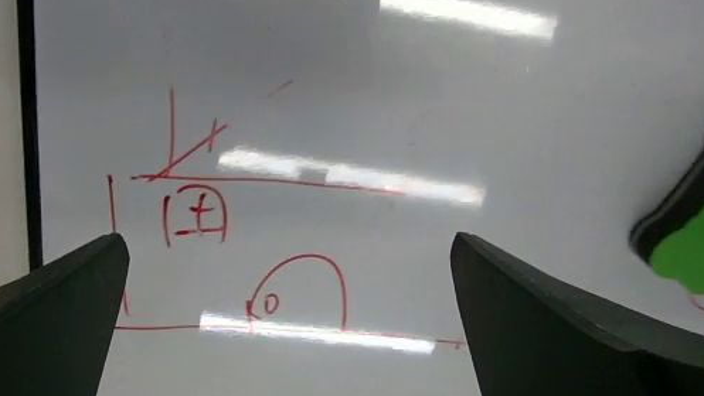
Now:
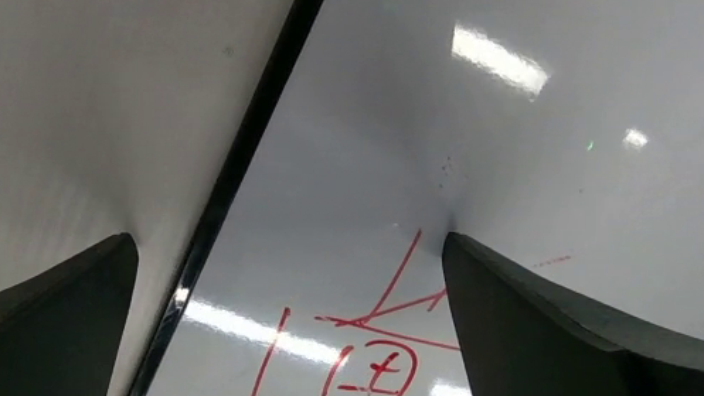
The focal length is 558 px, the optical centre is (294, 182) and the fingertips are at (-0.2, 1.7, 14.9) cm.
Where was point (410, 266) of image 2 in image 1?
[178, 118]
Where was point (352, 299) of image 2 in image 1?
[149, 156]
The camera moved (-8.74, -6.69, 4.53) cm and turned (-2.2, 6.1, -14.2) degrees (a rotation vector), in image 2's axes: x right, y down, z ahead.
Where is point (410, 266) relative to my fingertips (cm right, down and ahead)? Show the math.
In image 1: (178, 118)
Lens distortion: small
Without the rotation = (178, 118) rotated by (2.2, -6.1, 14.2) degrees = (137, 59)
Disparity in x = 137 - 410 = -273 px
Pixels from centre = 137 - 294 = -157 px
Depth = (focal length * move right - pixels from centre * move ahead) / disparity = (558 * (-8.74) - (-157) * 4.53) / (-273) = (-4876.92 - (-711.21)) / (-273) = -4165.71 / (-273) = 15.3 cm
Right of the camera = (x - centre x) * depth / focal length = (410 - 294) * 15.3 / 558 = 3.2 cm
Down from the camera = (y - centre y) * depth / focal length = (266 - 182) * 15.3 / 558 = 2.3 cm
From the fingertips = (right, down, depth) - fingertips = (3.2, 2.3, 15.3) - (-0.2, 1.7, 14.9) = (3.4, 0.6, 0.4) cm
Between the fingers? maybe
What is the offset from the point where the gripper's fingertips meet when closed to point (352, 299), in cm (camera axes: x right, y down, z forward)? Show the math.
In image 1: (149, 156)
Lens distortion: small
Without the rotation = (149, 156) rotated by (2.2, -6.1, 14.2) degrees = (98, 90)
Disparity in x = 98 - 352 = -254 px
Pixels from centre = 98 - 294 = -196 px
Depth = (focal length * move right - pixels from centre * move ahead) / disparity = (558 * (-8.74) - (-196) * 4.53) / (-254) = (-4876.92 - (-887.88)) / (-254) = -3989.04 / (-254) = 15.7 cm
Right of the camera = (x - centre x) * depth / focal length = (352 - 294) * 15.7 / 558 = 1.6 cm
Down from the camera = (y - centre y) * depth / focal length = (299 - 182) * 15.7 / 558 = 3.3 cm
From the fingertips = (right, down, depth) - fingertips = (1.6, 3.3, 15.7) - (-0.2, 1.7, 14.9) = (1.8, 1.6, 0.8) cm
Between the fingers? maybe
